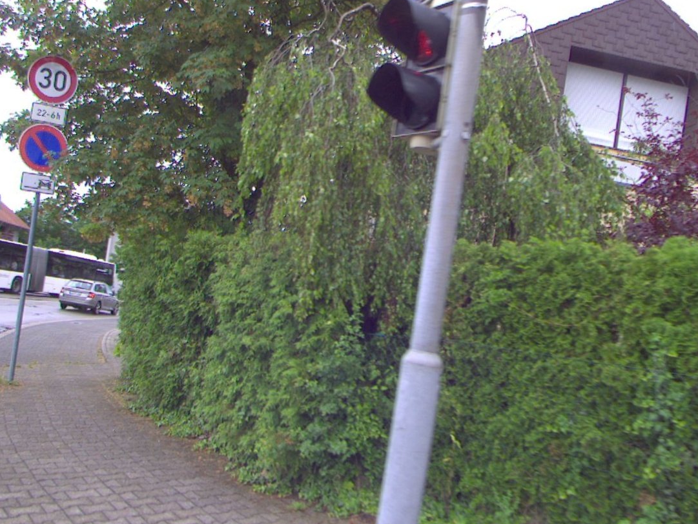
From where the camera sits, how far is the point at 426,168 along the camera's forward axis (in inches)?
192

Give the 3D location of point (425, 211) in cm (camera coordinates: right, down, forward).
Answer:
(64, -40, 540)

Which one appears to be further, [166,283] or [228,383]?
[166,283]

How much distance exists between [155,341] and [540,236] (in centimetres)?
435

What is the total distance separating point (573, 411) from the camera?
388 centimetres

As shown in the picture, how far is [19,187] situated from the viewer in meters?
7.74

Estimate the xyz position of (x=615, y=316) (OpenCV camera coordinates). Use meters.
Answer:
(1.66, 0.33, 3.95)

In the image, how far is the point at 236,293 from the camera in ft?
18.4

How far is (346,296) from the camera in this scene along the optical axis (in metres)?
4.69

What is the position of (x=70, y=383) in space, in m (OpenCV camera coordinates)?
(-3.78, 1.59, 8.57)

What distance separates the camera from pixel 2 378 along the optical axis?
8.59 metres

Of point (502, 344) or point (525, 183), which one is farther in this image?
point (525, 183)

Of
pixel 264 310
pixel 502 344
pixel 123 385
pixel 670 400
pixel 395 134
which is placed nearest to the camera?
pixel 395 134

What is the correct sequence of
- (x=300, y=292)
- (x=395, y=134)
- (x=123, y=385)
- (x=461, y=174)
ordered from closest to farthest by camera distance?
(x=461, y=174)
(x=395, y=134)
(x=300, y=292)
(x=123, y=385)

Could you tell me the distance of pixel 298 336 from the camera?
4825mm

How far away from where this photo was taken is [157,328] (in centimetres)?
712

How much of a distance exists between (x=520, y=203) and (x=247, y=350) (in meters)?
2.59

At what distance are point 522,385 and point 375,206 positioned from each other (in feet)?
5.70

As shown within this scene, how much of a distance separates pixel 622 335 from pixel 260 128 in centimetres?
291

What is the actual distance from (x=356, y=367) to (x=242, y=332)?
1390 mm

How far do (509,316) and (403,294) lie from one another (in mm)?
873

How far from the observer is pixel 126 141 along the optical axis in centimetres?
850

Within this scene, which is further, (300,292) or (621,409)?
(300,292)
